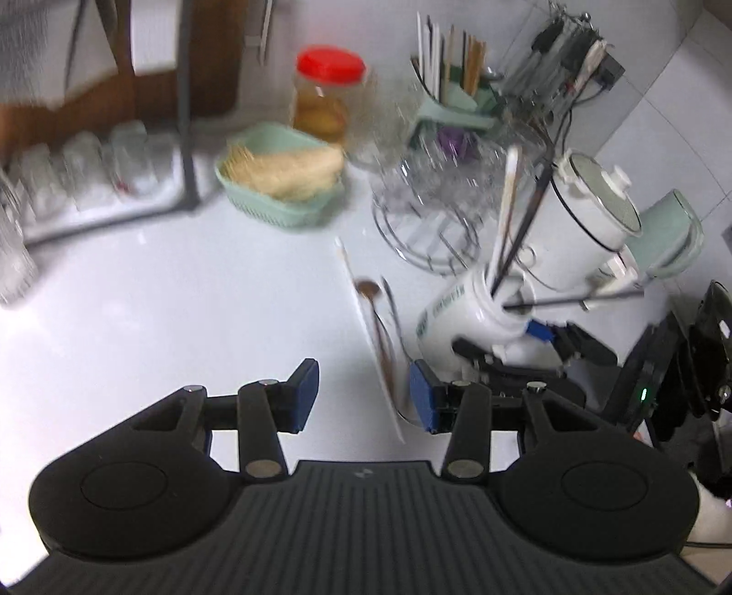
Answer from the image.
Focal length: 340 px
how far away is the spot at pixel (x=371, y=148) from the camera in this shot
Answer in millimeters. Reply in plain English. The spot at pixel (x=371, y=148) sits 479 mm from the camera.
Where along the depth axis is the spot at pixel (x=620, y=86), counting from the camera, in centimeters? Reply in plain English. The estimated depth of the spot at pixel (x=620, y=86) from the camera is 59.5 cm.
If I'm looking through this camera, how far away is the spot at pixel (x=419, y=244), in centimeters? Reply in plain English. The distance from the camera to the spot at pixel (x=419, y=244) is 46.6 cm.
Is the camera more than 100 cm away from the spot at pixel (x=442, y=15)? No.
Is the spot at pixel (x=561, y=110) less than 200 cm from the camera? Yes.
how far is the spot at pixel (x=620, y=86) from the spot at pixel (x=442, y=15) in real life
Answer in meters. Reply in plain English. Going straight from the spot at pixel (x=442, y=15) to the spot at pixel (x=620, y=86) covers 0.610 m.
